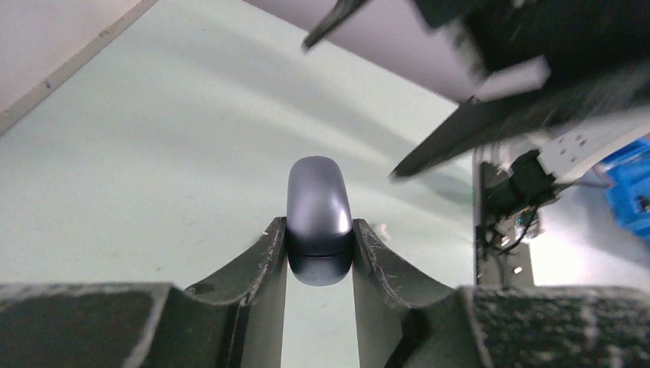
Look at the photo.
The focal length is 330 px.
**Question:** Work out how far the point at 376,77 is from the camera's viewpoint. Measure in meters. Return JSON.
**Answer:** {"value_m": 0.737}

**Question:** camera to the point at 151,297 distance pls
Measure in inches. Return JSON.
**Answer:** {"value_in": 1.3}

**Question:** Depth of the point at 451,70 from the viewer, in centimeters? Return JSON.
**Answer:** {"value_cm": 79.2}

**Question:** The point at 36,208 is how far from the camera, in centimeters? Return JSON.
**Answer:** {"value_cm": 39.0}

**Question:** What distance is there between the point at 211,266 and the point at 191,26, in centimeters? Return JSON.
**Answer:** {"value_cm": 46.0}

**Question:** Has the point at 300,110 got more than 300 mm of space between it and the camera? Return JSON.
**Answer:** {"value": true}

